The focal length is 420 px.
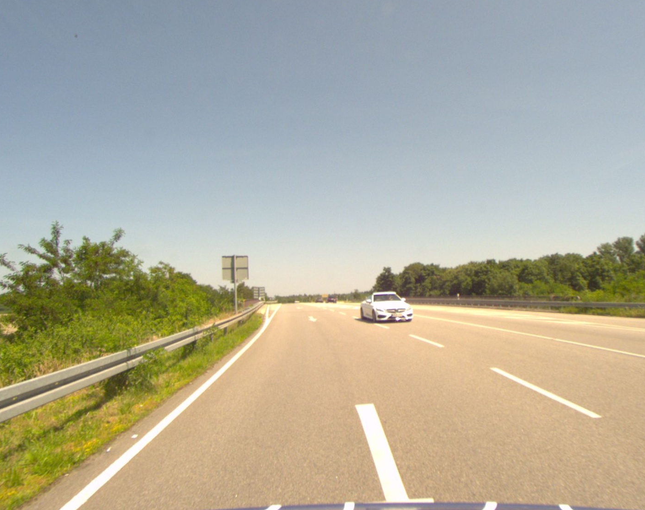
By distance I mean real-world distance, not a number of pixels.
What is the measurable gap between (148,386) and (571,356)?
8630mm

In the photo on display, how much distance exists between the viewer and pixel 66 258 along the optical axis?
2037 cm

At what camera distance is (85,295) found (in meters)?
19.6

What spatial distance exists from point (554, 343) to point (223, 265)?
76.4 feet

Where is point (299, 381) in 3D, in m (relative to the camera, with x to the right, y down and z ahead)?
(-0.40, 2.37, 7.71)

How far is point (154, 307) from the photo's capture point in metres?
23.8

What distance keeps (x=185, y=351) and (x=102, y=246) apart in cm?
1318

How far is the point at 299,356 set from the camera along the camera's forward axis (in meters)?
10.8

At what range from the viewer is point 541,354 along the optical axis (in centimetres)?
936

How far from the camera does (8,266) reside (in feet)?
58.8

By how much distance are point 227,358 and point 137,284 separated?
42.7 feet

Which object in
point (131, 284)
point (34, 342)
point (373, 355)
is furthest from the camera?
point (131, 284)

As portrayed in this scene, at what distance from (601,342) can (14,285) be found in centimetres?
2197

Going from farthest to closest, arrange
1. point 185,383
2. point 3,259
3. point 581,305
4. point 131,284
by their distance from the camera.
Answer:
point 581,305
point 131,284
point 3,259
point 185,383

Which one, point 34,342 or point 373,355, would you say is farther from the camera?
point 34,342

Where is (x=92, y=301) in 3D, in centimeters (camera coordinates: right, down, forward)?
(-1014, 215, 1928)

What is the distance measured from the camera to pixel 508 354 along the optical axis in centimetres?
925

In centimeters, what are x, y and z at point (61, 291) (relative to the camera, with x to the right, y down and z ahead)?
(-1329, 197, 2246)

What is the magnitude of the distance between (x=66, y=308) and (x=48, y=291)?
7.50 feet

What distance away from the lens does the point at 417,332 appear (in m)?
14.8

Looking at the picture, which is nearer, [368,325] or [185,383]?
[185,383]

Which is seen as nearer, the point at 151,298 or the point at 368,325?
the point at 368,325

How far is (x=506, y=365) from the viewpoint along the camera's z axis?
8162mm
